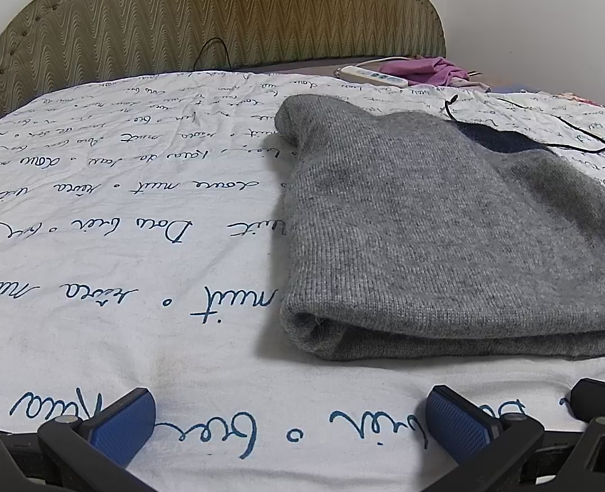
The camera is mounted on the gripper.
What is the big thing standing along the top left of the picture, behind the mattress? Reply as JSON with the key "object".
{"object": "headboard"}
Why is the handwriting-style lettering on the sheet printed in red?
It isn't red; the lettering is blue.
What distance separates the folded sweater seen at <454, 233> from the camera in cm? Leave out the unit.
19.8
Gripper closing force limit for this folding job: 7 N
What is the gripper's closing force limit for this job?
7 N
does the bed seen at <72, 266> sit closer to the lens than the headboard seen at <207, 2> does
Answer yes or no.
Yes
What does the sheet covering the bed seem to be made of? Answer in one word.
Fabric
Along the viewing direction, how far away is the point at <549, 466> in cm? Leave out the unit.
7.7
